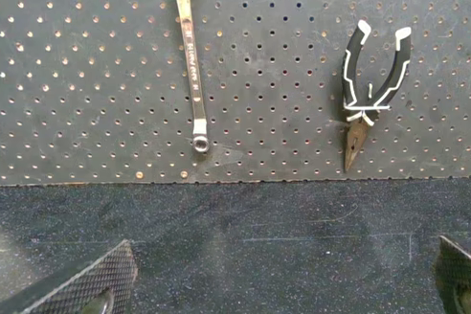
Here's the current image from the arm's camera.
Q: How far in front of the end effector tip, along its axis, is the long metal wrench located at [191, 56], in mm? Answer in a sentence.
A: Along where the gripper points, the separation between its tips and the long metal wrench located at [191, 56] is 238 mm.
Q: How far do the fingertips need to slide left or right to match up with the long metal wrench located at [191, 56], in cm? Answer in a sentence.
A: Relative to the jaws, the side-to-side position of the long metal wrench located at [191, 56] is 9.9 cm left.
